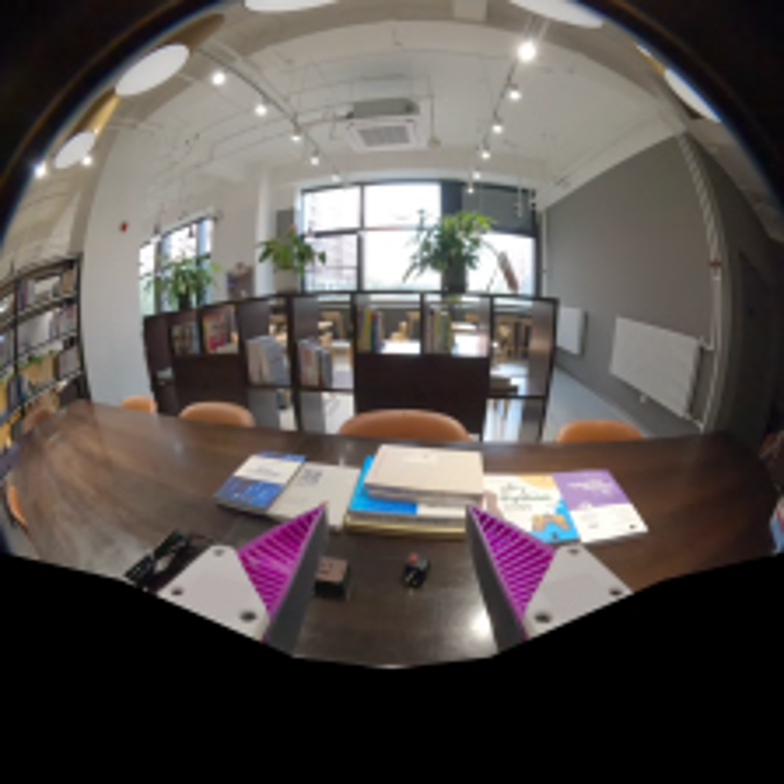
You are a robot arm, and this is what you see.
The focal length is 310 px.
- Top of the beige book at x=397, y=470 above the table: 3.6 in.
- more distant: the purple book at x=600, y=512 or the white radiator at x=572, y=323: The white radiator.
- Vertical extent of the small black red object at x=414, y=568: 1.5 in.
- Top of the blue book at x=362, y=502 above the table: 2.2 in.
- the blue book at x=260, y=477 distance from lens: 26.9 in.
